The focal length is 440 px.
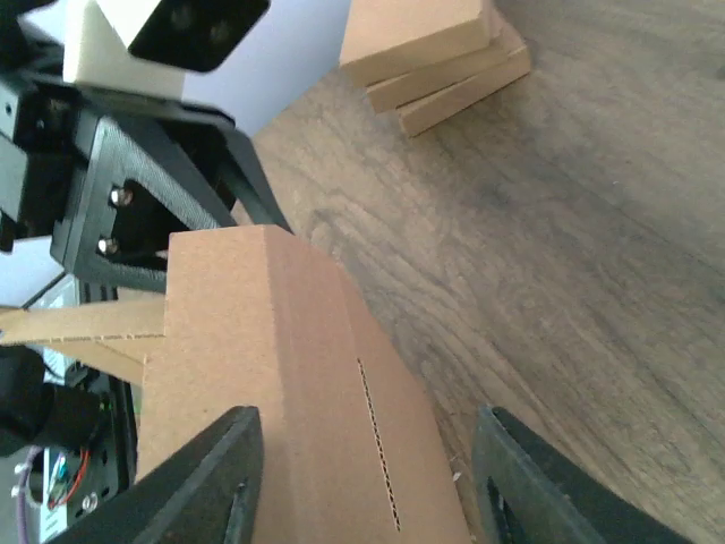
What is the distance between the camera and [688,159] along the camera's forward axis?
32.1 centimetres

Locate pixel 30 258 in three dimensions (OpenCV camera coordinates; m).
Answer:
(-0.495, -0.019, 0.655)

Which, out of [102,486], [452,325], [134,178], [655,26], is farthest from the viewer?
[102,486]

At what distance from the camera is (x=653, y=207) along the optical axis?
31.7cm

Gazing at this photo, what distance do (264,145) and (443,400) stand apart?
416mm

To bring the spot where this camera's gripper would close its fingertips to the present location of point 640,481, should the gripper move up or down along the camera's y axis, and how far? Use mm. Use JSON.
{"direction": "down", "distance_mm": 85}

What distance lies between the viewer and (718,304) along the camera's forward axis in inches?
10.71

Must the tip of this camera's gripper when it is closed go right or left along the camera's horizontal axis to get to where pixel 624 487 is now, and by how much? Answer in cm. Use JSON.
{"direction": "right", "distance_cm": 15.1}

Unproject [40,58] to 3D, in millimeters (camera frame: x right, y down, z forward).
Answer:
(-132, -88, 180)

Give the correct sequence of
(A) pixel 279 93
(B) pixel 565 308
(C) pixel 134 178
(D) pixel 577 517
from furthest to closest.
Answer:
1. (A) pixel 279 93
2. (B) pixel 565 308
3. (C) pixel 134 178
4. (D) pixel 577 517

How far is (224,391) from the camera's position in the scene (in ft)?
0.356

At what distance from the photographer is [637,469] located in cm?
25.4

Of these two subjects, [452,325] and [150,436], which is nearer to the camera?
[150,436]

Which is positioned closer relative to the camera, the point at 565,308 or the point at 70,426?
the point at 565,308

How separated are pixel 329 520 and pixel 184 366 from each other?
0.169 feet

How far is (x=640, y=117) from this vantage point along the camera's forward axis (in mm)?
354

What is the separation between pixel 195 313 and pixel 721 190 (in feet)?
1.153

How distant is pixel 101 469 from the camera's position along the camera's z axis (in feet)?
1.419

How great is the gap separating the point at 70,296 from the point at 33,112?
592mm

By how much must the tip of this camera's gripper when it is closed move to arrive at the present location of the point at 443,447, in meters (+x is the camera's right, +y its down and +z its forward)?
(0.056, 0.088, 0.212)

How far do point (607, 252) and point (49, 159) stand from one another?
33.3 cm

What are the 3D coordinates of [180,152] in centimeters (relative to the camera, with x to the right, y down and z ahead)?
(-6.5, -4.3, 15.8)

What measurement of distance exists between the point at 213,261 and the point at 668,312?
0.290 meters

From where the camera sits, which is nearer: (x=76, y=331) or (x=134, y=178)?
(x=134, y=178)

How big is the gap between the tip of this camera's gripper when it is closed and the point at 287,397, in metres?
0.023

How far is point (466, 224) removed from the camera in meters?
0.384

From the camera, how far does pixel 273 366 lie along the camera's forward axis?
110 mm
